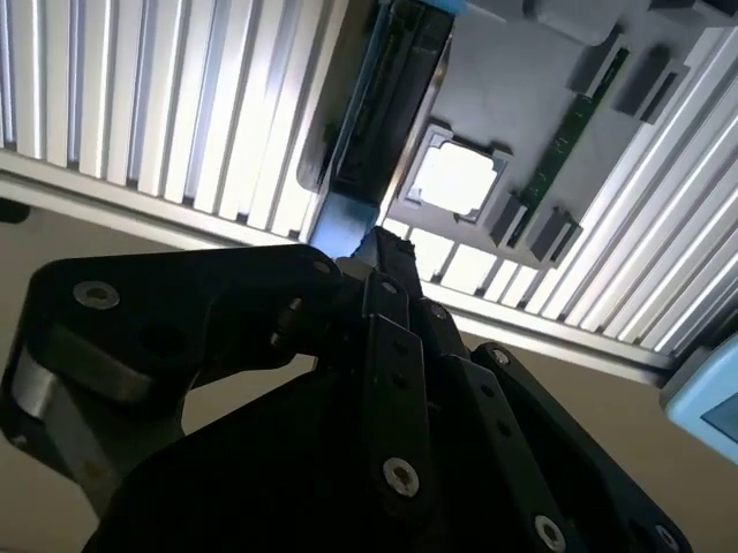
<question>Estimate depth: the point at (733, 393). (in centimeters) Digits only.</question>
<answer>37.8</answer>
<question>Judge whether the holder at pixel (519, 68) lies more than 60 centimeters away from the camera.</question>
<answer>no</answer>
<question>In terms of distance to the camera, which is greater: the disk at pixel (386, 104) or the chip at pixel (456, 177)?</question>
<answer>chip</answer>
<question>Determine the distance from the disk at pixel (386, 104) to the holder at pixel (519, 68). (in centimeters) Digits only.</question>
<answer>17.1</answer>
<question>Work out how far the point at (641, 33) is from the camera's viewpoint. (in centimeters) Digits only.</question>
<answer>26.9</answer>
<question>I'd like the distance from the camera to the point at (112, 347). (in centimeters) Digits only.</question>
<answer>6.6</answer>
